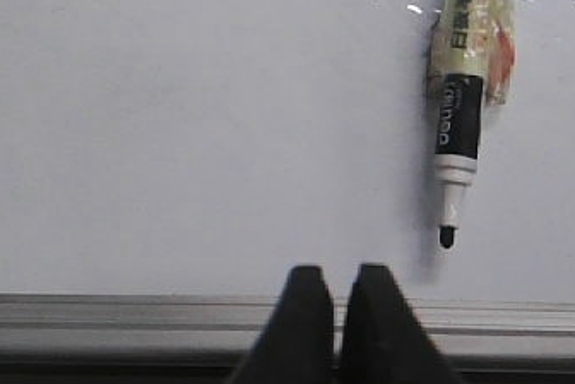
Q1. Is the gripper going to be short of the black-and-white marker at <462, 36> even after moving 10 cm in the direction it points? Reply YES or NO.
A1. YES

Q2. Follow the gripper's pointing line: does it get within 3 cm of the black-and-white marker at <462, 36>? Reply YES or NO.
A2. NO

